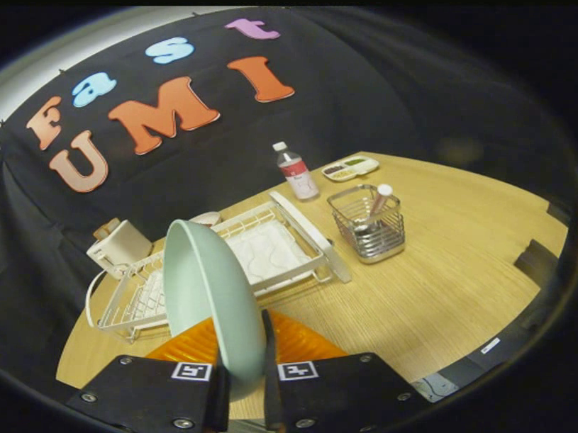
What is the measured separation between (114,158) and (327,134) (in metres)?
0.784

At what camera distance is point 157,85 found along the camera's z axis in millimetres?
576

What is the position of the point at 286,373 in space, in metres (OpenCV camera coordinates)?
(0.003, 0.061, 0.062)

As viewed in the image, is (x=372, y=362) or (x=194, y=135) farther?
(x=194, y=135)

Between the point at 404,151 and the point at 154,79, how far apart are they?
3.334ft

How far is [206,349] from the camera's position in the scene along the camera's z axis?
81mm

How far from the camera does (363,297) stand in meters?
0.270

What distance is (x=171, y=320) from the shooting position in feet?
0.637

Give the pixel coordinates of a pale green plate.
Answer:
[209,294]

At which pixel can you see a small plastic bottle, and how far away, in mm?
(296, 172), 538 mm

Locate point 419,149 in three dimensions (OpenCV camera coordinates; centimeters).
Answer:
(60.9, -35.2, 89.7)

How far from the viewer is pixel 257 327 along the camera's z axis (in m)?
0.092

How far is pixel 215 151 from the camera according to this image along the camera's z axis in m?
0.737

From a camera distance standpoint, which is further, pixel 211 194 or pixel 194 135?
pixel 211 194

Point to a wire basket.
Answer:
[369, 227]

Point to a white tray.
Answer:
(349, 168)

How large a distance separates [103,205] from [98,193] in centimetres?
5.8

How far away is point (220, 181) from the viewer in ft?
2.589

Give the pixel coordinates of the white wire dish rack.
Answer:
[276,248]

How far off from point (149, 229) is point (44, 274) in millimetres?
617

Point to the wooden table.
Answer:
[440, 280]

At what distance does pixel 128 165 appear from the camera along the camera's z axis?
0.675 m

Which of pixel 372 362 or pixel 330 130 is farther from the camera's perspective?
pixel 330 130
